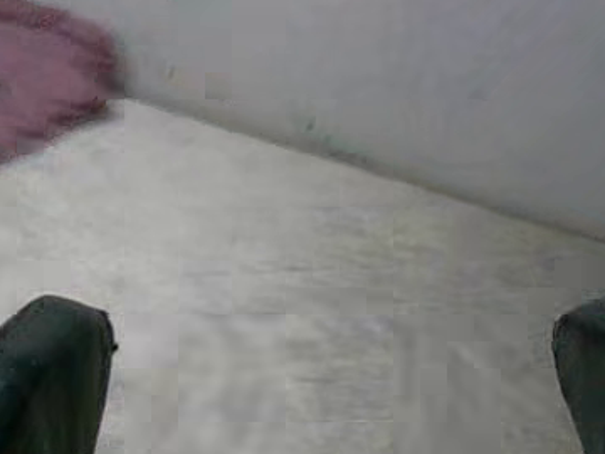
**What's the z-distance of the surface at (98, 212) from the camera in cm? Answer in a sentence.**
It's 98.6 centimeters away.

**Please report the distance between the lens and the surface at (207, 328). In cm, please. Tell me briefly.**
Looks like 79.7 centimeters.

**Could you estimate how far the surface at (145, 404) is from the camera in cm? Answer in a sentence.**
The depth is 66.2 centimeters.

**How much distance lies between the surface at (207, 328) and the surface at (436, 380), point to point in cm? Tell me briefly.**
~27.7 centimeters

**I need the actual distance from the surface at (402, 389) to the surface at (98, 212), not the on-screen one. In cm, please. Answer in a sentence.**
They're about 50.1 centimeters apart.

